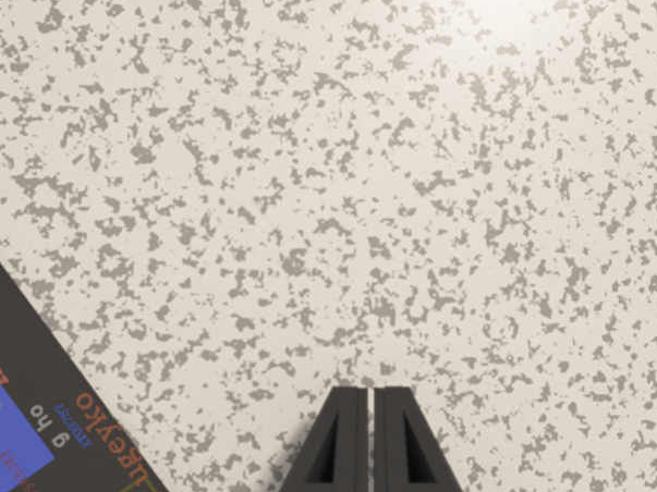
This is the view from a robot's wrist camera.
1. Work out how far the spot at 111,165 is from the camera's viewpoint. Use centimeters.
I'd estimate 12.0 centimeters.
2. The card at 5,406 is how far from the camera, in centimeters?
Approximately 11.6 centimeters.
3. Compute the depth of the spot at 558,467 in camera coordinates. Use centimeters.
About 11.9 centimeters.
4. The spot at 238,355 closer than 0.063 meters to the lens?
no
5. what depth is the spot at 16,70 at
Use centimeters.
The camera is 12.0 centimeters from the spot at 16,70.
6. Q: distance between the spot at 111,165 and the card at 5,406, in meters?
They're about 0.049 meters apart.
